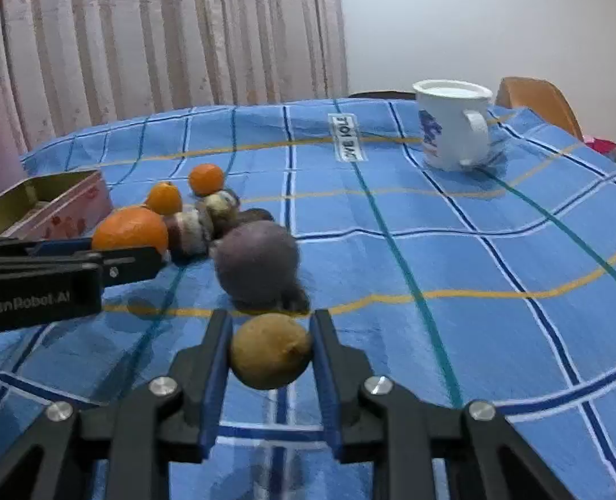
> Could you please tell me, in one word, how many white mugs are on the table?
One
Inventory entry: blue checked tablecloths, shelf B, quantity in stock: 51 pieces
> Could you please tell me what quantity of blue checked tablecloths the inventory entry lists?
The entry lists 51 pieces in stock.
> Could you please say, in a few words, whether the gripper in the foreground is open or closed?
Closed around a round object.
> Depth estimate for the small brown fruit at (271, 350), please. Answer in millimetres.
101
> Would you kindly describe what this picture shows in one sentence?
A robot gripper holds a small tan round object above a table with a blue checked cloth, where a purple round fruit, some orange fruits, a box and a white mug are also placed.
